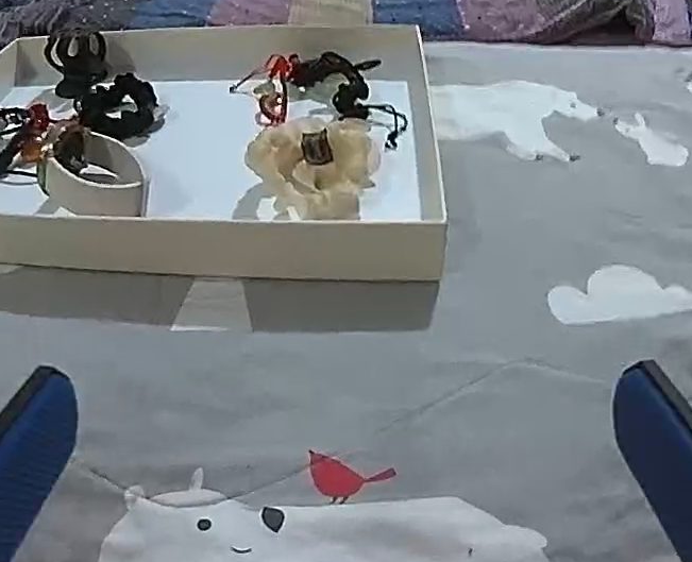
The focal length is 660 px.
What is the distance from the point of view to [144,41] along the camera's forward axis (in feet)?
1.514

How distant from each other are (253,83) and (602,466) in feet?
1.168

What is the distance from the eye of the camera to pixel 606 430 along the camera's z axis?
23.5 centimetres

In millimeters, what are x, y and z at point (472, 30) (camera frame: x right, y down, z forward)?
(231, -446, 1101)

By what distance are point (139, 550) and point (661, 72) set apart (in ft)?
1.589

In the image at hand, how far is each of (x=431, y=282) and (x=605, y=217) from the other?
10.9cm

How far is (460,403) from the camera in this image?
250mm

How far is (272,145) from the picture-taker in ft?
1.172

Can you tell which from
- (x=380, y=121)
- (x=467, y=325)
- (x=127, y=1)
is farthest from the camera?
(x=127, y=1)

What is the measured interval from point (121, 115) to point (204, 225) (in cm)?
16.1

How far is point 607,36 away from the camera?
111.5 cm

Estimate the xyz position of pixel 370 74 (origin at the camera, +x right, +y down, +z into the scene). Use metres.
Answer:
(0.018, -0.149, 0.460)

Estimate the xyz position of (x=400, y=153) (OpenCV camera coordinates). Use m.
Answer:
(0.032, -0.075, 0.382)

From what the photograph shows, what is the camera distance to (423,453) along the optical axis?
0.234 meters

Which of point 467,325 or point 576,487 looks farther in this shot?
point 467,325

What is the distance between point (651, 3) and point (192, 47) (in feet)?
3.468

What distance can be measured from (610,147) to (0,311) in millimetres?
358

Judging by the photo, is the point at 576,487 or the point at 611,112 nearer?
the point at 576,487

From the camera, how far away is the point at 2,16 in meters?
1.264

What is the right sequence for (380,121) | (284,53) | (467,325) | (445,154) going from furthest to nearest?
1. (284,53)
2. (380,121)
3. (445,154)
4. (467,325)

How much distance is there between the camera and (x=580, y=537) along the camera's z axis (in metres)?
0.203

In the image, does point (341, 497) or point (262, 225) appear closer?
point (341, 497)

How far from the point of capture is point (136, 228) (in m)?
0.285
